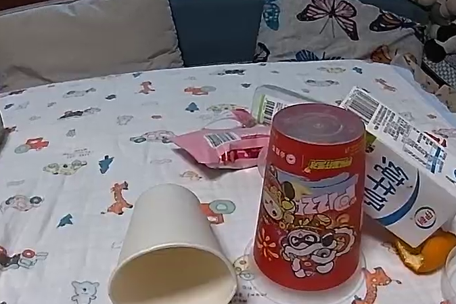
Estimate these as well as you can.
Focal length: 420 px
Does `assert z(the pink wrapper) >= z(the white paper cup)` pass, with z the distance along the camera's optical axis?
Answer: Yes.
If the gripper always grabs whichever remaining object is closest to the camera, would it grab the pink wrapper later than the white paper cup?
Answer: Yes.
